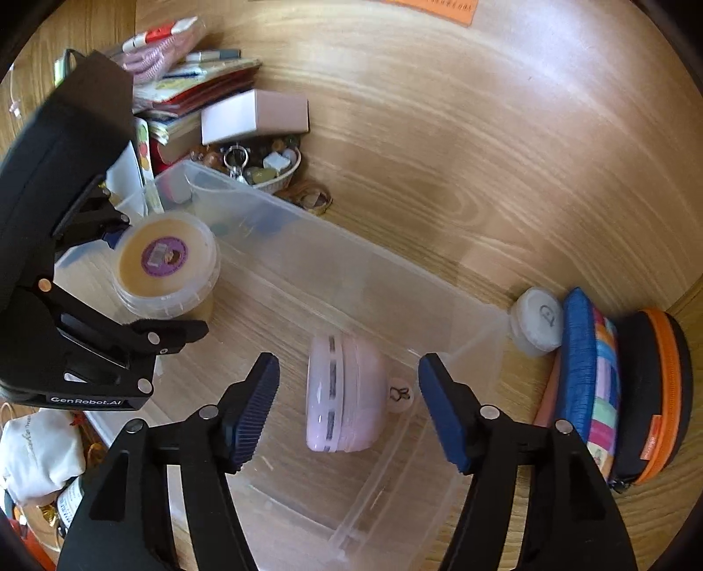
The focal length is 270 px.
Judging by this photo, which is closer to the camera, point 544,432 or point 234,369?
point 544,432

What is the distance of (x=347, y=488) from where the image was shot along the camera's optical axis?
5.35 inches

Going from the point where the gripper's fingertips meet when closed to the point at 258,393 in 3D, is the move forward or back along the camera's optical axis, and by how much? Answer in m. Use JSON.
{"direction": "back", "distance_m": 0.041}

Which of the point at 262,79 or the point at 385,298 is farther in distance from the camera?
the point at 262,79

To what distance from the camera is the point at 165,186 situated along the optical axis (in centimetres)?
16.7

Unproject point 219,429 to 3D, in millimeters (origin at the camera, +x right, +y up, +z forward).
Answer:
(-39, -42, 68)

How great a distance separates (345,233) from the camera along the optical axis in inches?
5.83

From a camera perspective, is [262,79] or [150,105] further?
[262,79]

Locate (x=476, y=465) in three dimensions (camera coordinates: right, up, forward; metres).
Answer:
(0.038, -0.051, 0.061)

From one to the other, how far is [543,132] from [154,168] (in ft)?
1.08

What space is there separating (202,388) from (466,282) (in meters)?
0.24

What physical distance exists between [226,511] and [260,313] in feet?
0.53

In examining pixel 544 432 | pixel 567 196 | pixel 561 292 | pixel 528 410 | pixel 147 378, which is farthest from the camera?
pixel 561 292

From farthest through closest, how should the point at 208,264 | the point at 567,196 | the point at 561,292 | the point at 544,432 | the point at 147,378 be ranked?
the point at 561,292, the point at 567,196, the point at 208,264, the point at 147,378, the point at 544,432

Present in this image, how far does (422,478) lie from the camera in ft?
0.47

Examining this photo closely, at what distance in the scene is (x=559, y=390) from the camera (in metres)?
0.16

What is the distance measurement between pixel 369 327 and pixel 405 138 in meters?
0.16

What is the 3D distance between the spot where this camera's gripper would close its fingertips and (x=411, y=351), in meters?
0.08

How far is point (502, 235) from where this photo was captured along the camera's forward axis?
0.700ft

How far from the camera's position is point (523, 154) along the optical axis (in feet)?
0.51

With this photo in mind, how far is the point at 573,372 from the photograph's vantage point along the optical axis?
150 mm

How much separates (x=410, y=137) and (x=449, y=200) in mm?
64

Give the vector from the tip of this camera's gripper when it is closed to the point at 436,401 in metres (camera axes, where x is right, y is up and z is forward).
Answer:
(0.032, -0.004, -0.039)

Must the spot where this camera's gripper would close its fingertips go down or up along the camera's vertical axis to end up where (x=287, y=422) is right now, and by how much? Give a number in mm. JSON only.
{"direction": "down", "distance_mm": 46}

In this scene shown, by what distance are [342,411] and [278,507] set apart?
9.0cm

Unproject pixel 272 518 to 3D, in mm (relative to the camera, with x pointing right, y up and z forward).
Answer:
(-45, -136, 117)

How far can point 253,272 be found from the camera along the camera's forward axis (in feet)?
0.69
